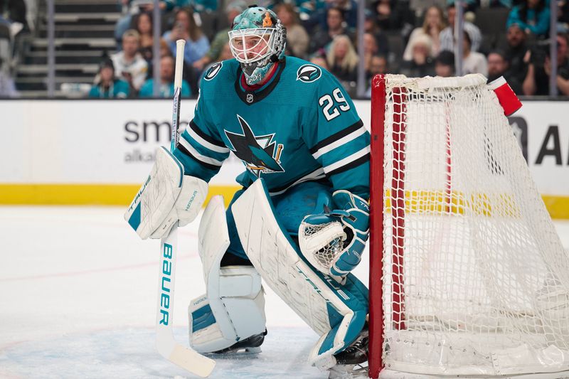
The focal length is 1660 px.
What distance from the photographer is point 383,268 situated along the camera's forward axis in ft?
13.3

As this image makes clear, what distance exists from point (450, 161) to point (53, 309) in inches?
81.5

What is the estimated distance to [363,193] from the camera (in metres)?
4.08

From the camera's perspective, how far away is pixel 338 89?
165 inches

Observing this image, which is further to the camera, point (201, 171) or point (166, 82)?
point (166, 82)

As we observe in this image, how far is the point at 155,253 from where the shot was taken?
8.38 metres

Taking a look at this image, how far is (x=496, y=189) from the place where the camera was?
4.20 meters

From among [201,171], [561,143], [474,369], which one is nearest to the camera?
[474,369]

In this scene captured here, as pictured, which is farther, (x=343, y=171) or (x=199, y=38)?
(x=199, y=38)

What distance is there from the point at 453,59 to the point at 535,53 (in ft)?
1.89

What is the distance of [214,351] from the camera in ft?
15.6

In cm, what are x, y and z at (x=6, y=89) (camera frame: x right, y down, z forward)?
(-212, -76, 1263)

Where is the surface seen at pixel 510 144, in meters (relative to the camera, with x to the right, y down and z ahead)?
(0.58, -0.11, 4.24)

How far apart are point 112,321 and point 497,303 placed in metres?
1.82

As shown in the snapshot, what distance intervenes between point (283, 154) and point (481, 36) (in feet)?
25.8

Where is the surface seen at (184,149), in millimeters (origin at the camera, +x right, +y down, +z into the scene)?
(-287, -115, 4770)

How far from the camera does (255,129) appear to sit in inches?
169

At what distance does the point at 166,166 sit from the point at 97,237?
5.25 meters

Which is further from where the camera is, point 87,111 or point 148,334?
point 87,111

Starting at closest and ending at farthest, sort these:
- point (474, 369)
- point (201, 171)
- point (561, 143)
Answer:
point (474, 369), point (201, 171), point (561, 143)

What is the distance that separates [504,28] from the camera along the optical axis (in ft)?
39.6

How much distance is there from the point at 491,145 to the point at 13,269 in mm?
3734

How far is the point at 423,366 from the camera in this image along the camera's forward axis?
3.99 m
